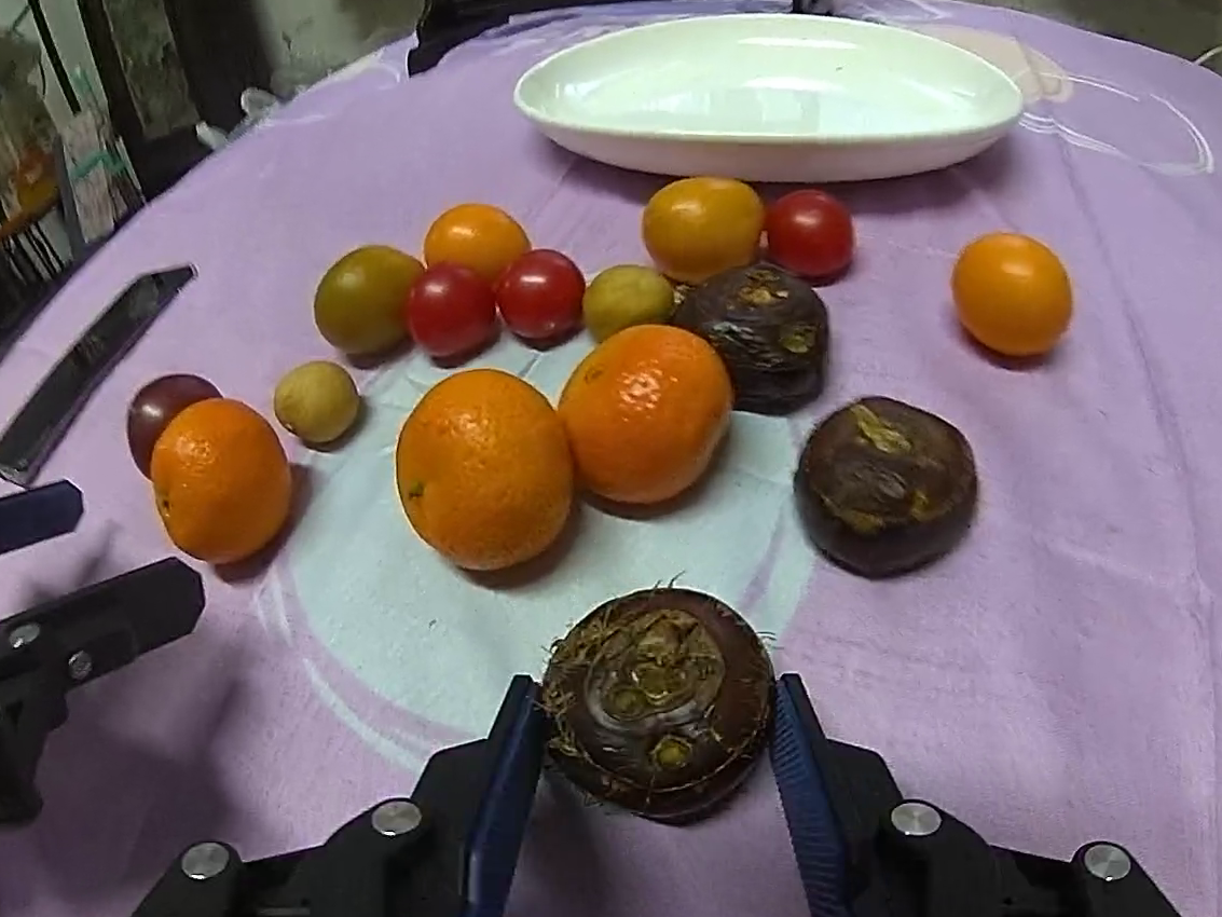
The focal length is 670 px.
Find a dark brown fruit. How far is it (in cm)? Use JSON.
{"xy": [657, 693], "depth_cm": 10.8}
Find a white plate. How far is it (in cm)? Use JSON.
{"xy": [790, 98], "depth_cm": 29.9}
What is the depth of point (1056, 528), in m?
0.142
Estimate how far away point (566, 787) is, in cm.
12.3
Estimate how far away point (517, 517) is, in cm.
13.3
